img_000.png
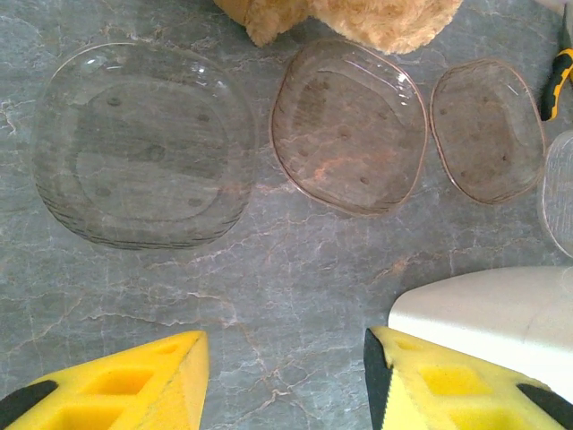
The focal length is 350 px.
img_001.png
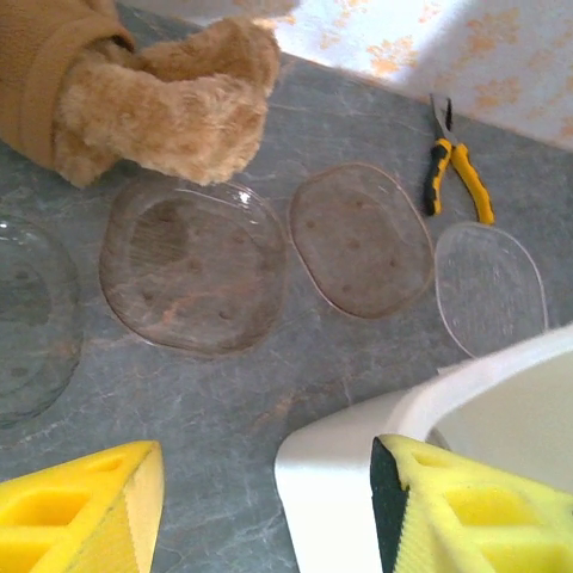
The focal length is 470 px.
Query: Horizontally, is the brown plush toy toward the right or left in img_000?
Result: Right
